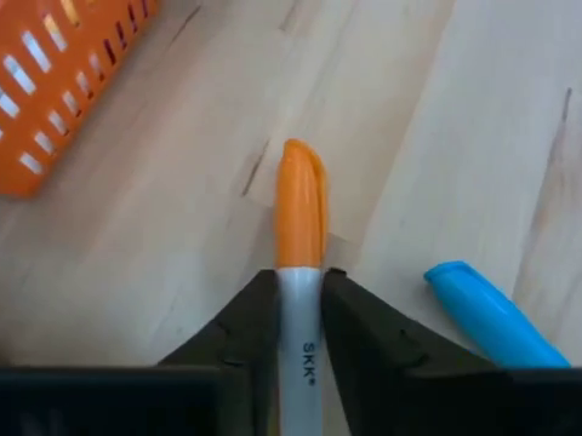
> How far off is the orange-capped marker at (301, 207) from whoever took this picture in cm?
10.6 cm
> Tell me the distance from the viewpoint to the point at (33, 305). Answer in cm.
11.0 cm
> Which one is closer up, the point at (543, 132) or the point at (130, 342)?
the point at (130, 342)
> Camera-to-blue-capped marker at (488, 316) range in cm?
10.2 cm
> If you measured straight from the orange-capped marker at (301, 207) to the point at (549, 234) with a ruler, what would you get in cm?
7.6 cm
> How far does the camera sit from the point at (549, 234) in cm?
12.1 cm
> What depth would a depth sensor at the camera report for the point at (192, 331) in cm?
11.0 cm
